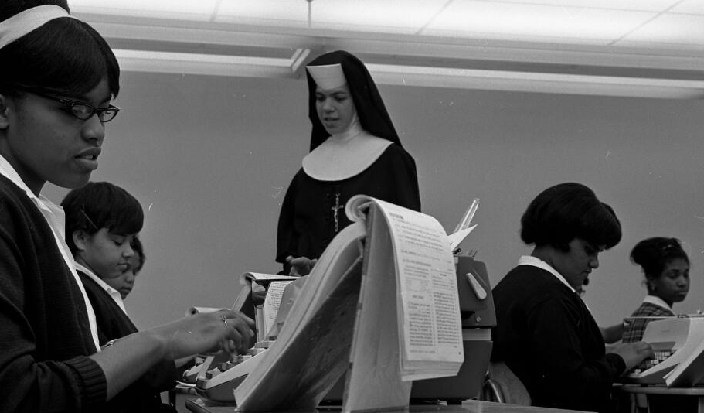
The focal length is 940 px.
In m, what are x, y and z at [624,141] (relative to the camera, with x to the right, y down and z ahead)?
(1.92, -0.46, 6.60)

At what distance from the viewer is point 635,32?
570 cm

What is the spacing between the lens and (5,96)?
4.37 ft

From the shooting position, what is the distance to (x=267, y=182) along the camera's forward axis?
6.06 meters

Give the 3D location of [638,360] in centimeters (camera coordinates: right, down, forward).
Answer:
(97, 52, 316)

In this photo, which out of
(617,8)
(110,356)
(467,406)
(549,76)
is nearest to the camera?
(110,356)

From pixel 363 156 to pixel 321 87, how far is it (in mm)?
292

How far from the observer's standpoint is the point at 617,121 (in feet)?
21.7

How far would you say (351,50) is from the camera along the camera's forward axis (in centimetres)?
516

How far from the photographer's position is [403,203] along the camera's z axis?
11.3ft

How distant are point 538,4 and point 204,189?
232 cm

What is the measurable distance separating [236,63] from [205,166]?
68 centimetres

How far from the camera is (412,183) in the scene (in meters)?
3.42

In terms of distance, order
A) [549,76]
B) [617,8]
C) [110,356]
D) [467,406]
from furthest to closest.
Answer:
[549,76] > [617,8] > [467,406] > [110,356]

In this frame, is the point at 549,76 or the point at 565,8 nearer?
the point at 565,8

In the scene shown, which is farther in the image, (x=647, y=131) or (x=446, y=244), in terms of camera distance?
(x=647, y=131)

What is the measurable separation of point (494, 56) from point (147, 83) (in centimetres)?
217

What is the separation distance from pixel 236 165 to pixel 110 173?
779mm

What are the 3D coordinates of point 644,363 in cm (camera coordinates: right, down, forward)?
(102, 55, 324)

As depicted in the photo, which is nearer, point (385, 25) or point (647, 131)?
point (385, 25)

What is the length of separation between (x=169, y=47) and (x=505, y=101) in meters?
2.31

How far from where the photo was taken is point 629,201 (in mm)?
6576

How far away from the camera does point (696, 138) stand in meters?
6.61
